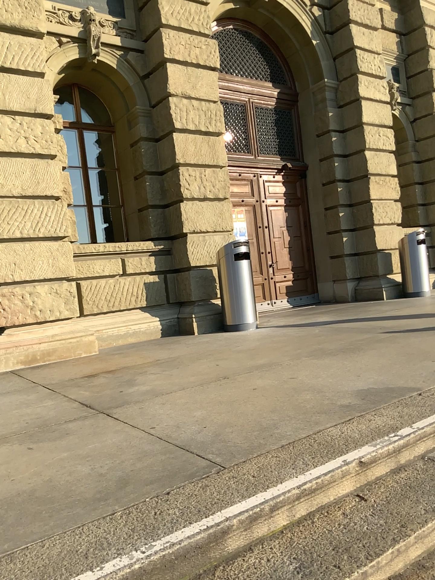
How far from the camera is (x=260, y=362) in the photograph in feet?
13.5

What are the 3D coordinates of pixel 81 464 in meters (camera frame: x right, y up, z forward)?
(-0.60, -0.81, 2.15)

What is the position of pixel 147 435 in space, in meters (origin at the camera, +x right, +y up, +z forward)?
(-0.36, -0.78, 2.47)

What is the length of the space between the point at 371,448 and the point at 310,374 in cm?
146

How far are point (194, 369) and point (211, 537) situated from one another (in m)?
2.54

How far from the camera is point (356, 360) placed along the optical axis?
383 cm

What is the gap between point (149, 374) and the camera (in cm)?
405

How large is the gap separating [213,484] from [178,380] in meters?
1.89

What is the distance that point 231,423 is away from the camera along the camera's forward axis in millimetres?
2516

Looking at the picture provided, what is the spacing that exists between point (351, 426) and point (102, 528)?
1235mm

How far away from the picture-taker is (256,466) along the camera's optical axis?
6.31 ft

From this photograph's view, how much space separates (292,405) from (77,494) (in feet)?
4.27

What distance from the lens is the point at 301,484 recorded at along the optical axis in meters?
1.81

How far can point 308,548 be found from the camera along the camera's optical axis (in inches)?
62.7

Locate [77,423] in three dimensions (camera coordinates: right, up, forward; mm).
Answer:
(-805, -808, 2777)

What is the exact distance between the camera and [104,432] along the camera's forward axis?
2572 mm

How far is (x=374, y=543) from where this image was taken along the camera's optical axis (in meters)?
1.59
